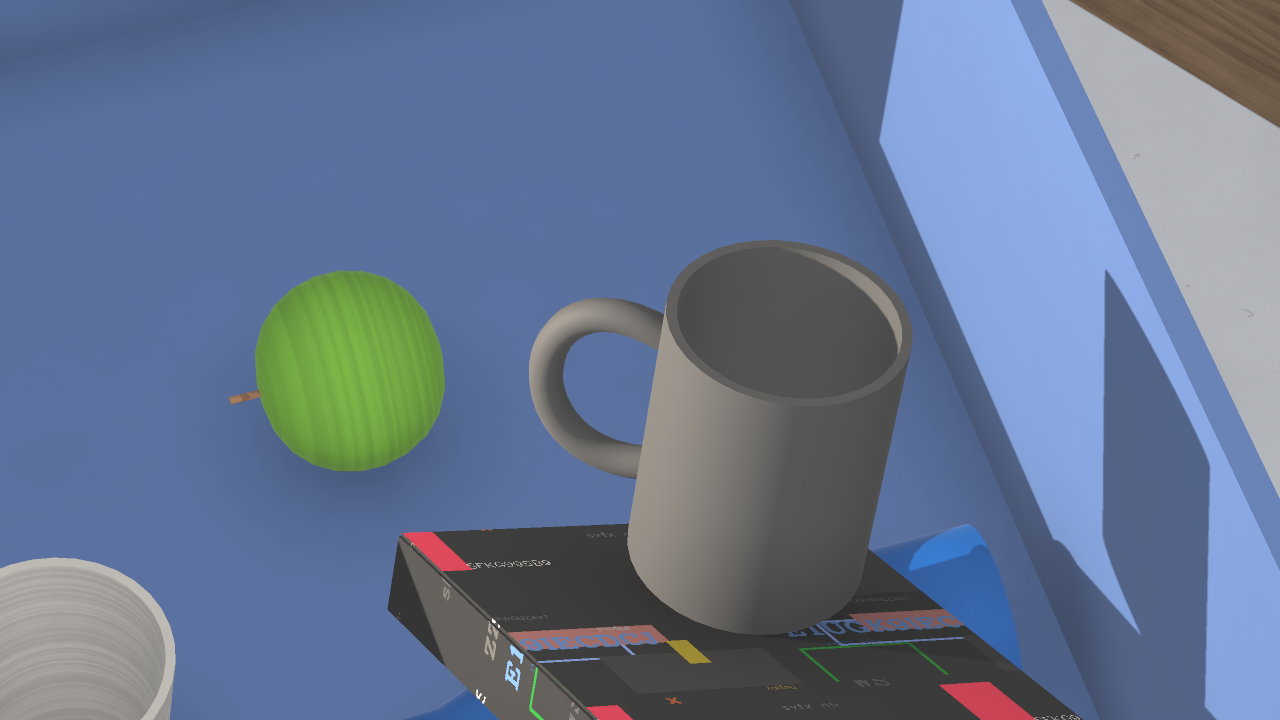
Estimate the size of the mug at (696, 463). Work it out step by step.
Real size ≈ 10.6 cm
Opposite edges: (666, 604), (744, 242)
Apparent size = √((744 − 666)² + (604 − 242)²) = 370 px
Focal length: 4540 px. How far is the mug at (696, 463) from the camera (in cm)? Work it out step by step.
Depth = focal length × real size ÷ apparent size = 4540 × 10.6 ÷ 370 = 130.1 cm
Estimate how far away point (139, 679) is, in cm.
141.3
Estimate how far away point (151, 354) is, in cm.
153.9
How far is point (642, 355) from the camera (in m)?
1.536
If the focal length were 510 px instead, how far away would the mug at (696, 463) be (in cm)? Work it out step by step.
Depth = focal length × real size ÷ apparent size = 510 × 10.6 ÷ 370 = 14.6 cm
